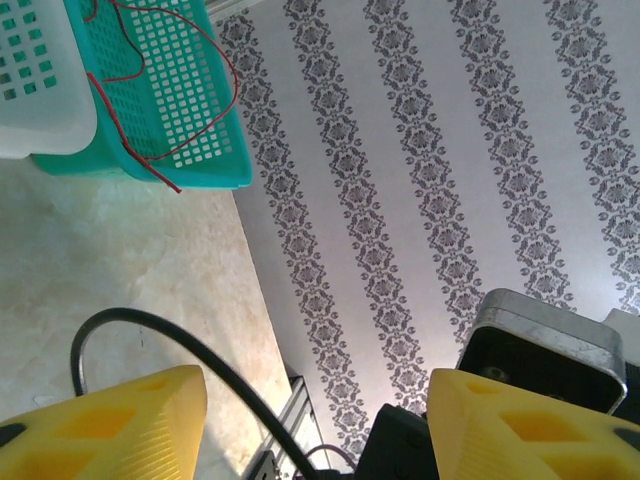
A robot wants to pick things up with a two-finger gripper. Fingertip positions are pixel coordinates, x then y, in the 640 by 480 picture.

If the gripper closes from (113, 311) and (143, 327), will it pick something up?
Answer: No

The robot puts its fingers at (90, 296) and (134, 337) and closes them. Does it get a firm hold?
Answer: No

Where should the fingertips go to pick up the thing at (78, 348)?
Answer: [[102, 297], [117, 337]]

